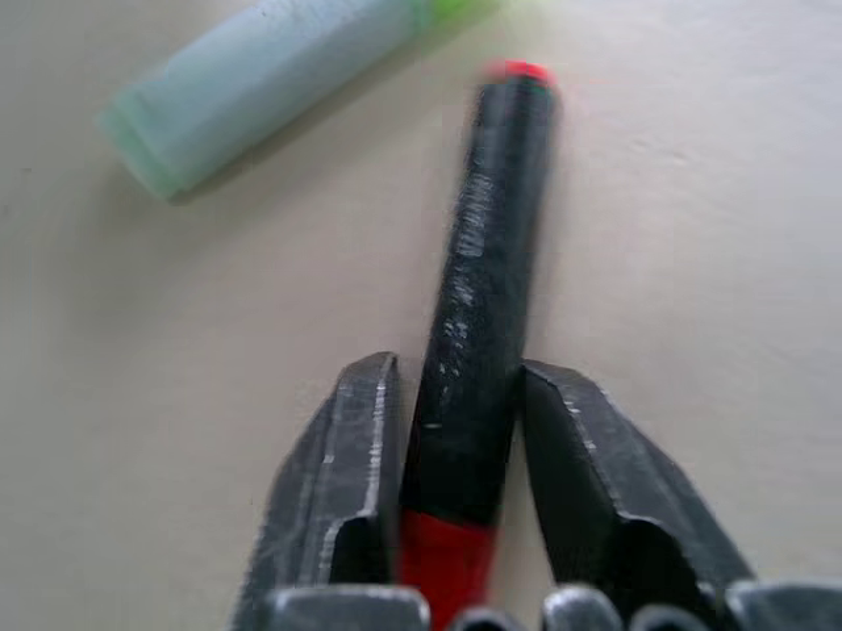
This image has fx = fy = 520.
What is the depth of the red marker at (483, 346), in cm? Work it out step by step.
True size ≈ 1.7 cm
Endpoints: (431, 338), (522, 352)
Apparent size = sqrt((522 - 431)^2 + (352 - 338)^2) = 92 px
Depth = focal length * true size / apparent size = 520 * 1.7 / 92 = 9.6 cm
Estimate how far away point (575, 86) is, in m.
0.115
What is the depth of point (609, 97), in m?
0.114
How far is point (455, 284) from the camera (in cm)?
9.3
